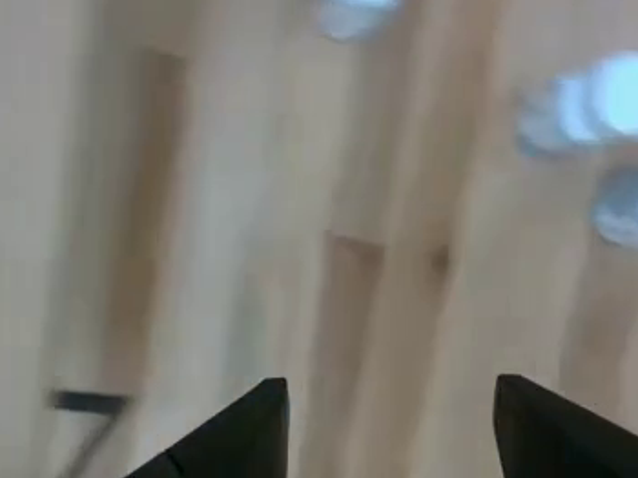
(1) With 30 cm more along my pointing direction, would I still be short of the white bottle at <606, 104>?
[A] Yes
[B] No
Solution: B
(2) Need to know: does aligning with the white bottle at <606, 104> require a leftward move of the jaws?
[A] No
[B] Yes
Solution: A
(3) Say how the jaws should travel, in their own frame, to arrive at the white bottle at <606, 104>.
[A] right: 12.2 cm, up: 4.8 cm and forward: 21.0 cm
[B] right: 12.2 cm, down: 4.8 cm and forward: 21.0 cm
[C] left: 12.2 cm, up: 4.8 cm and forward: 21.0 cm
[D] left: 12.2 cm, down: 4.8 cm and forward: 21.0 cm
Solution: A
